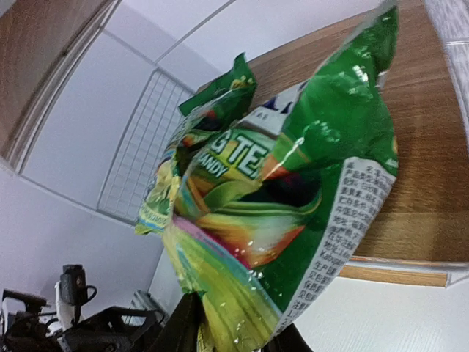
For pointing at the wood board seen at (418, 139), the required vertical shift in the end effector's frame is up.
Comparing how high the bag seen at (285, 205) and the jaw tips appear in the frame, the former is higher.
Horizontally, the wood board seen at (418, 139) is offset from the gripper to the right.
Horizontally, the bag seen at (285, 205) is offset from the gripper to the right.
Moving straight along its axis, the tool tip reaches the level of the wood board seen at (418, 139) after 0.037 meters.
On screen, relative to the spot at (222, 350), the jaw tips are higher.
